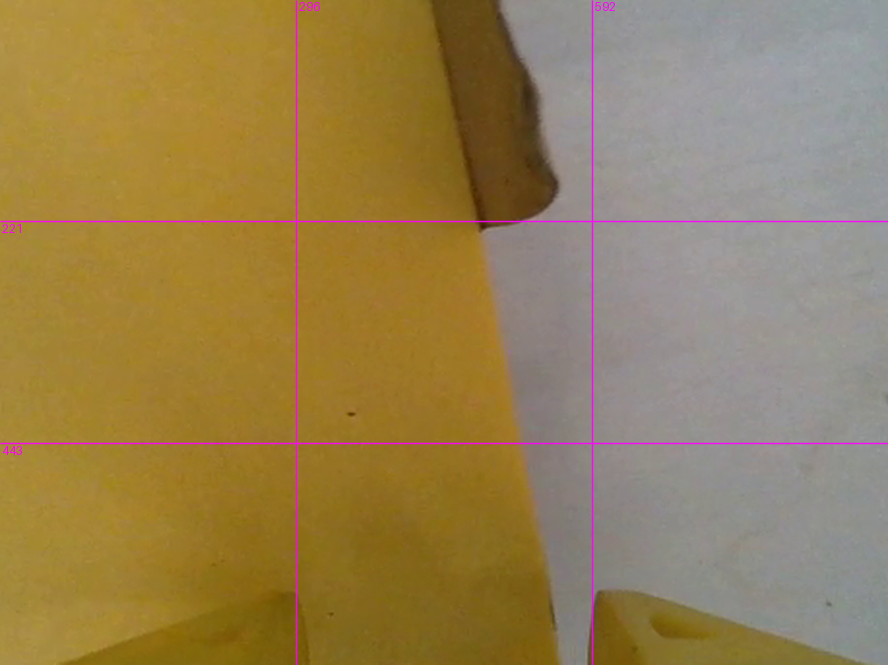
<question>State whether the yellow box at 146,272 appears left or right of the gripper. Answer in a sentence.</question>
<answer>To line up with the yellow box at 146,272, the gripper must shift left.</answer>
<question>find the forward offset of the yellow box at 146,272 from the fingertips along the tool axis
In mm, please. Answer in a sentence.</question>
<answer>Moving straight along its axis, the tool tip reaches the level of the yellow box at 146,272 after 38 millimetres.</answer>
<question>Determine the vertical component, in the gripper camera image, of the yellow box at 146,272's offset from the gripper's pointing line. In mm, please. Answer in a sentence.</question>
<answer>In the eye-in-hand camera, the up/down gap between the gripper's aim and the yellow box at 146,272 is 33 millimetres up.</answer>
